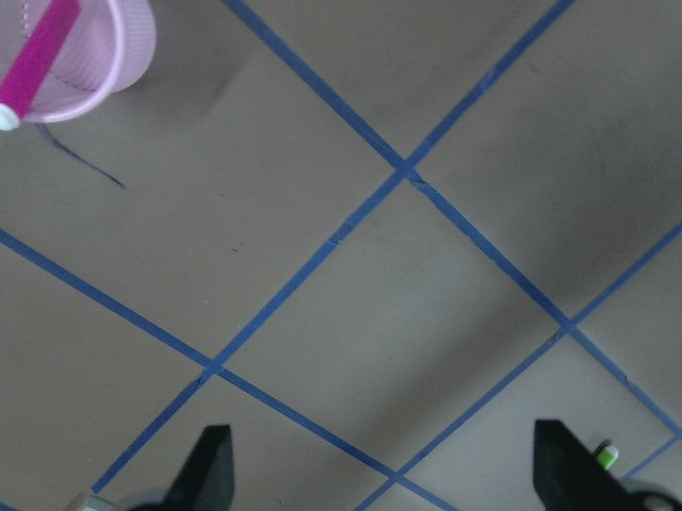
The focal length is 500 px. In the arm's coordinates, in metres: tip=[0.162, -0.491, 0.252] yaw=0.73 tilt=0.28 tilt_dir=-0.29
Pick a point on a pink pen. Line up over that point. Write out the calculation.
Pink pen: pixel (22, 82)
Spot straight below the gripper: (309, 219)
Offset right in the picture ≈ -0.148 m
Offset up in the picture ≈ 0.109 m
Picture right, in the arm's axes = (cos(yaw), sin(yaw)) = (cos(0.73), sin(0.73)) = (0.745, 0.667)
Picture up, in the arm's axes = (-sin(yaw), cos(yaw)) = (-0.667, 0.745)
Move = offset right * picture right + offset up * picture up = -0.148 * (0.745, 0.667) + 0.109 * (-0.667, 0.745) = (-0.183, -0.018) m
Target = tip + move = (0.162, -0.491) + (-0.183, -0.018) = (-0.021, -0.509) m
Length of the move = sqrt((-0.183)^2 + (-0.018)^2) = 0.184 m
Lined up already (within 0.02 m)? 0.184 >= 0.02, so no
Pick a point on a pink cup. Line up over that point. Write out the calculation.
Pink cup: pixel (88, 55)
Spot straight below the gripper: (309, 219)
Offset right in the picture ≈ -0.141 m
Offset up in the picture ≈ 0.125 m
Picture right, in the arm's axes = (cos(yaw), sin(yaw)) = (cos(0.73), sin(0.73)) = (0.745, 0.667)
Picture up, in the arm's axes = (-sin(yaw), cos(yaw)) = (-0.667, 0.745)
Move = offset right * picture right + offset up * picture up = -0.141 * (0.745, 0.667) + 0.125 * (-0.667, 0.745) = (-0.188, -0.001) m
Target = tip + move = (0.162, -0.491) + (-0.188, -0.001) = (-0.026, -0.492) m
Length of the move = sqrt((-0.188)^2 + (-0.001)^2) = 0.188 m
Lined up already (within 0.02 m)? 0.188 >= 0.02, so no
